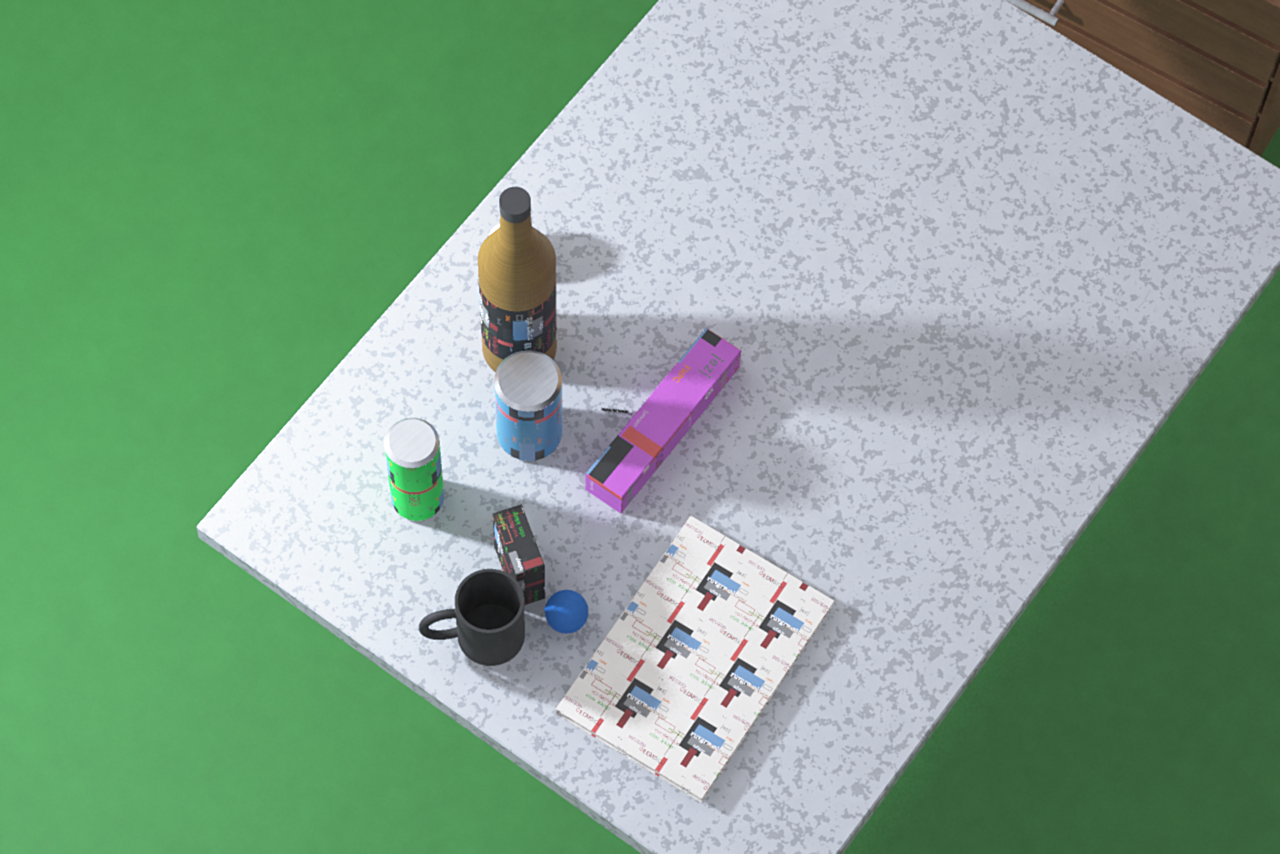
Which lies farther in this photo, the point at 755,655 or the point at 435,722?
the point at 435,722

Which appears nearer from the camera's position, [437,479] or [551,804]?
[437,479]

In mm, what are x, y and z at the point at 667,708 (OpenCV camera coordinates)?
(26, 270, 3178)

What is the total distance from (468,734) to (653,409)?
2.291ft

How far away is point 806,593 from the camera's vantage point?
3233mm

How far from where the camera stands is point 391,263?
410.3 centimetres

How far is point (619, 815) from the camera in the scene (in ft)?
10.32

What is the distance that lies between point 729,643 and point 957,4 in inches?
30.95

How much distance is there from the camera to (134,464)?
13.050ft

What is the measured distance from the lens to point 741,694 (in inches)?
125.44

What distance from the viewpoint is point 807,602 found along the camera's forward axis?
3229 millimetres

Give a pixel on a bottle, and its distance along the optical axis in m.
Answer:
(517,284), 3.167 m

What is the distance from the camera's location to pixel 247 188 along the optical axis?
414.5 centimetres

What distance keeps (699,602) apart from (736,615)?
3.8cm

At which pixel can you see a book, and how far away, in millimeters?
(695,658), 3201 millimeters

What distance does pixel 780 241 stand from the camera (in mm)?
3417

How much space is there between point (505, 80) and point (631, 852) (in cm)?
104.0

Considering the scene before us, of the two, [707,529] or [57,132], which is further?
[57,132]

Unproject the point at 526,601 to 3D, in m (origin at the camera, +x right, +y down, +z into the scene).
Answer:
(-0.111, 0.170, 3.228)
